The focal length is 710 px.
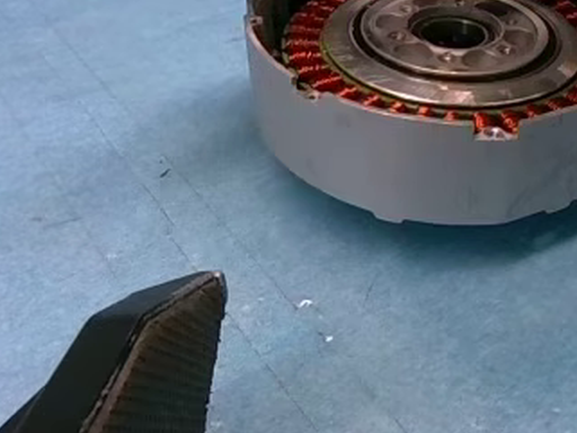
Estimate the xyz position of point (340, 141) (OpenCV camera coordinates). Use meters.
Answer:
(0.010, -0.014, 0.128)

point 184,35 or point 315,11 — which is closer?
point 315,11

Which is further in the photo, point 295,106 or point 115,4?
point 115,4

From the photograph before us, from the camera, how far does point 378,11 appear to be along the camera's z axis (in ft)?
0.524

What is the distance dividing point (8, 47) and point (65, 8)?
0.085 feet

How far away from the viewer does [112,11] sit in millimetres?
226

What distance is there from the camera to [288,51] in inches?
6.04

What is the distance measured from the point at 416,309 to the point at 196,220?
0.170ft

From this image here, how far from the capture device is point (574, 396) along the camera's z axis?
117 mm

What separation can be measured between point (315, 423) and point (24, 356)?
0.054 metres

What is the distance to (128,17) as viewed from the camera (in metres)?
0.223

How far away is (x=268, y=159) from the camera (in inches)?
6.64

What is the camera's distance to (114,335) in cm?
8.2

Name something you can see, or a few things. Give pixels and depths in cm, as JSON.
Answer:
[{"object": "motor housing", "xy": [444, 142], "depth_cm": 11.8}]

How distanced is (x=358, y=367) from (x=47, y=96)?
0.117 m

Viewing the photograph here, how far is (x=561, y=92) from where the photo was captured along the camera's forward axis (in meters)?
0.136

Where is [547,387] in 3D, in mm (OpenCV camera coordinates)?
(45, 30, 119)

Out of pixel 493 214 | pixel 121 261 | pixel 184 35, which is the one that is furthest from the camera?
pixel 184 35
